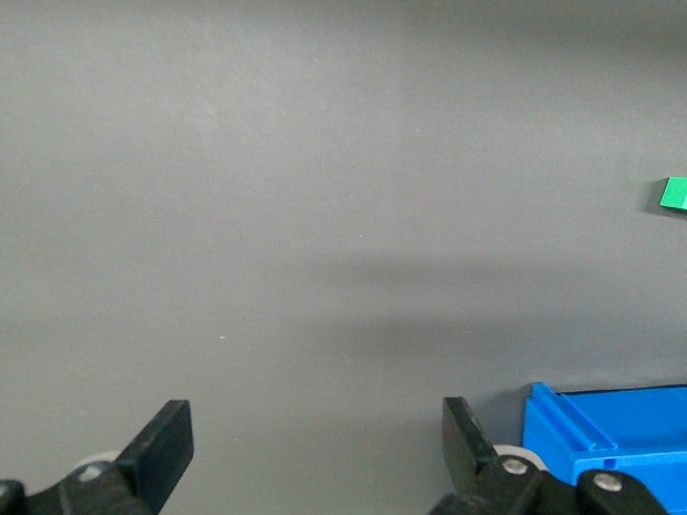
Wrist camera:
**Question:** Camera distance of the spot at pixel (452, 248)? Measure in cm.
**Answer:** 51.8 centimetres

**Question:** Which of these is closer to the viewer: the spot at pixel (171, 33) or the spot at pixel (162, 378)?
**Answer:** the spot at pixel (171, 33)

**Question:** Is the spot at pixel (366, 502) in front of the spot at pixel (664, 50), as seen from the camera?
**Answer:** no

